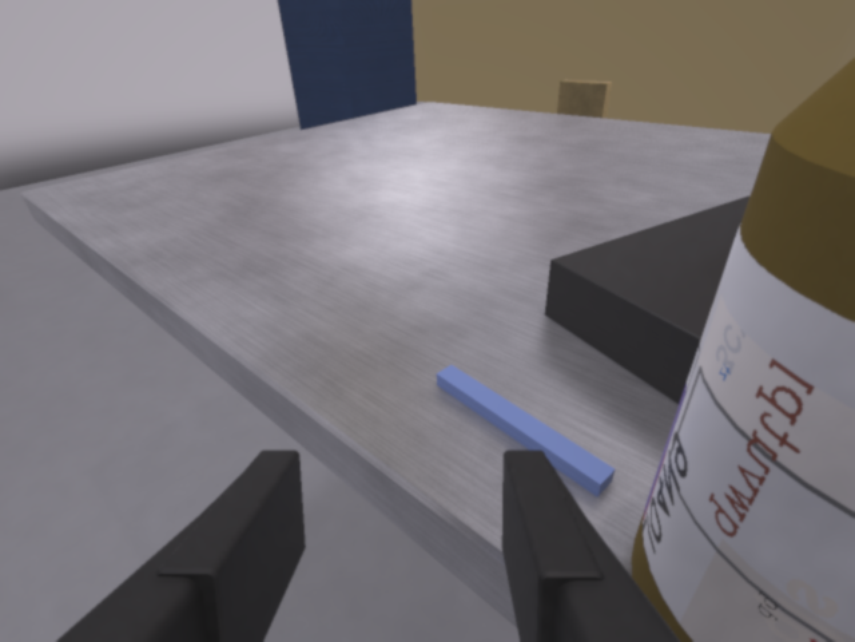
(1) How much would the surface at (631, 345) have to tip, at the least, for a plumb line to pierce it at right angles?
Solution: 90°
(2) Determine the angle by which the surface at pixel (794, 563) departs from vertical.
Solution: 0°
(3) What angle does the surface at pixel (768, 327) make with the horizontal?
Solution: 90°
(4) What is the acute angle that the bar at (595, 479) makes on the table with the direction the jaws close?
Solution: 47°
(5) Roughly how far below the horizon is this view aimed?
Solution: 33°
